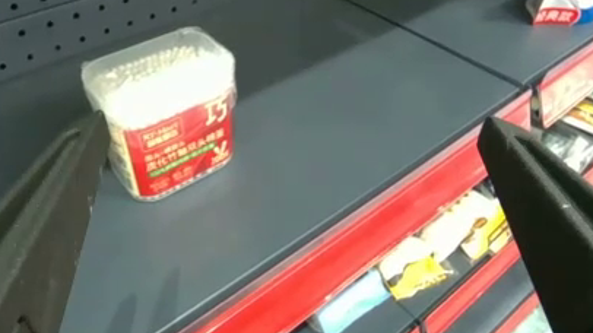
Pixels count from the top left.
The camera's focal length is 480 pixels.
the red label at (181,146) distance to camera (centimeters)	32
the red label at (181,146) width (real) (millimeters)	72
